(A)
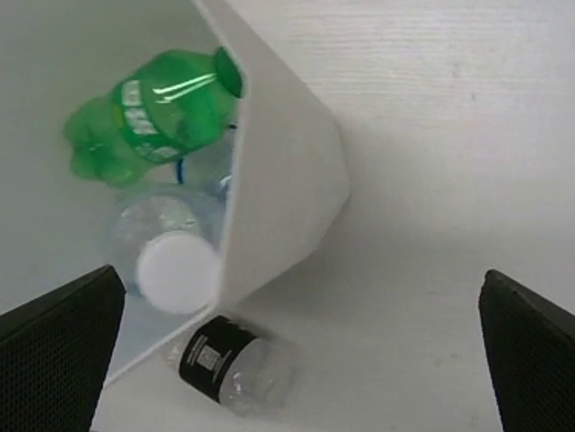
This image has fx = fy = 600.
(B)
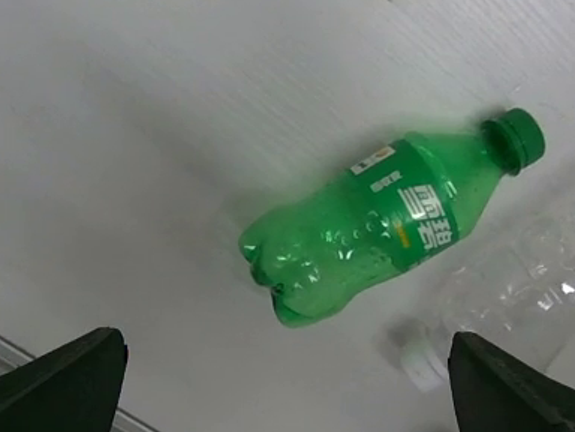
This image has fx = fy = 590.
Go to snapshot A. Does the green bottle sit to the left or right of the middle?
left
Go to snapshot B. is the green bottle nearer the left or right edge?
right
